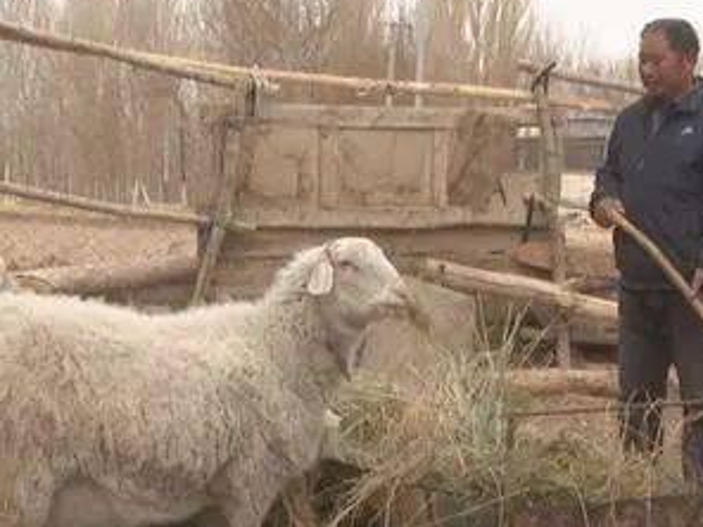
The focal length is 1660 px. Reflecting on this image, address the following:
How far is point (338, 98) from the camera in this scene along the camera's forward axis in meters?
19.8

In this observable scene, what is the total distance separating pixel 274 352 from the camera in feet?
18.0

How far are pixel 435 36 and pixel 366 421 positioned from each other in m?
19.4

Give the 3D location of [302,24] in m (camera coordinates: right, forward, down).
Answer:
(-0.68, 23.14, -3.32)

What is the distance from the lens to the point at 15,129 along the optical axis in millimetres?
22937

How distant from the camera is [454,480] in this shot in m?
5.16

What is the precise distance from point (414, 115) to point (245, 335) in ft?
17.8

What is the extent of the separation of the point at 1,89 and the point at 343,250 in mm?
19104

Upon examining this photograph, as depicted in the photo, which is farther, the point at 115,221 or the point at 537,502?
the point at 115,221

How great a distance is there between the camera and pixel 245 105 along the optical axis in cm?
1038

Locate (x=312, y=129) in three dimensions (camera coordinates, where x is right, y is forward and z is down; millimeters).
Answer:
(-252, 10560, -853)

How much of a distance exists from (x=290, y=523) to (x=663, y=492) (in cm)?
126

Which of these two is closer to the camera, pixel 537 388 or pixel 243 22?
pixel 537 388

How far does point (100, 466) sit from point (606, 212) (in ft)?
7.66

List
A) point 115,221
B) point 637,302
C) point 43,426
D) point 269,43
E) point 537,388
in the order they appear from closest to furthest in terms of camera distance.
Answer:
point 43,426, point 637,302, point 537,388, point 115,221, point 269,43

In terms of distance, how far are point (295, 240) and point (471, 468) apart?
5.44 metres

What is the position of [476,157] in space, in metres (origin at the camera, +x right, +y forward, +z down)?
(0.82, 11.04, -0.70)

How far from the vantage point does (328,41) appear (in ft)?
75.0

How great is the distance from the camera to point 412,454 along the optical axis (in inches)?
209

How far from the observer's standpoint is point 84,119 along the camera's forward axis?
72.3 feet

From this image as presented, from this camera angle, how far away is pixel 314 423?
5458mm

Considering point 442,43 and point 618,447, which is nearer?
point 618,447

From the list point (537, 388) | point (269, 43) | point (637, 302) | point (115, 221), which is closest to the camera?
point (637, 302)
